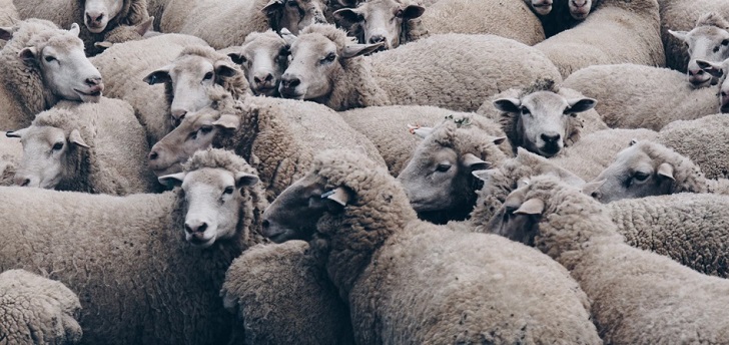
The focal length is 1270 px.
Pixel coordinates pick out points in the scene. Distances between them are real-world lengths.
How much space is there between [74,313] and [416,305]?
171cm

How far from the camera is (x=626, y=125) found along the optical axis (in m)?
8.61

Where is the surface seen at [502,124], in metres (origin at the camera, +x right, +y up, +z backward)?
(0.84, 0.29, -7.74)

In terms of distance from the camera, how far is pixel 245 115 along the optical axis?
694 centimetres

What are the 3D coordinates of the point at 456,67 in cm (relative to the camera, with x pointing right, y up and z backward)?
(62, 70, -856)

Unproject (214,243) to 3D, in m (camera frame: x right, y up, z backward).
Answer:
(-0.73, -0.34, -6.18)

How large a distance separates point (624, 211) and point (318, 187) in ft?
4.75

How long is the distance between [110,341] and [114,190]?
1.54 metres

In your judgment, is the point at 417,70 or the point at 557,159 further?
the point at 417,70

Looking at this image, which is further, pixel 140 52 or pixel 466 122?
pixel 140 52

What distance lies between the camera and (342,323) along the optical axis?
18.9 ft

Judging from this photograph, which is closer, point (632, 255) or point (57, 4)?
point (632, 255)

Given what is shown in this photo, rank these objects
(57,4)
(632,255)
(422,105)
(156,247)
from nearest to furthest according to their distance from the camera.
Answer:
1. (632,255)
2. (156,247)
3. (422,105)
4. (57,4)

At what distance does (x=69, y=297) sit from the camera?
575 cm

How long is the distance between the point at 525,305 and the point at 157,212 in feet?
7.47

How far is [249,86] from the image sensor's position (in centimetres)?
818

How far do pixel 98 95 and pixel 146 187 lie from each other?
3.23ft

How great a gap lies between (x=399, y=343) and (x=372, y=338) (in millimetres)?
334

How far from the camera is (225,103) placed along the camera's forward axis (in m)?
7.07

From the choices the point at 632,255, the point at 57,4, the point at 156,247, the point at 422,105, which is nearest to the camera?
the point at 632,255

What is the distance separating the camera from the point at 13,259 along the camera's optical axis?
595 cm

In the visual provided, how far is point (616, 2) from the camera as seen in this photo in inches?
421

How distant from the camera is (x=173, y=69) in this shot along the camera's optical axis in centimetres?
773
